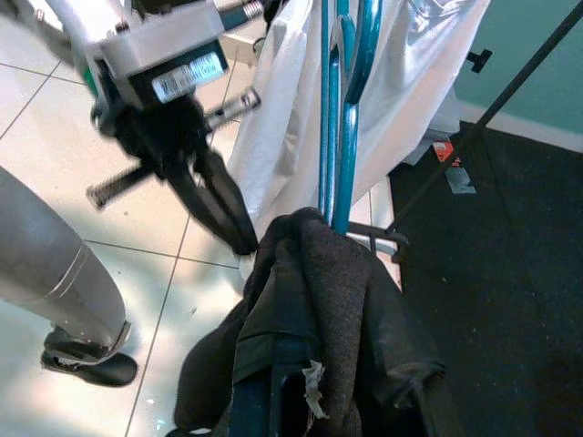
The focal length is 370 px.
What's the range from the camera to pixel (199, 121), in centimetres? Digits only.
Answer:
24.2
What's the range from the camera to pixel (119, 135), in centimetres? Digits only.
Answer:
22.9
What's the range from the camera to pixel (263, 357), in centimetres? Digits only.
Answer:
6.3
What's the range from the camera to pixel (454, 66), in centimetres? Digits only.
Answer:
55.5
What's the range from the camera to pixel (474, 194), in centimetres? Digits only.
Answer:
126.4
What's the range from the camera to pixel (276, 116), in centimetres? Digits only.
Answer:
45.7
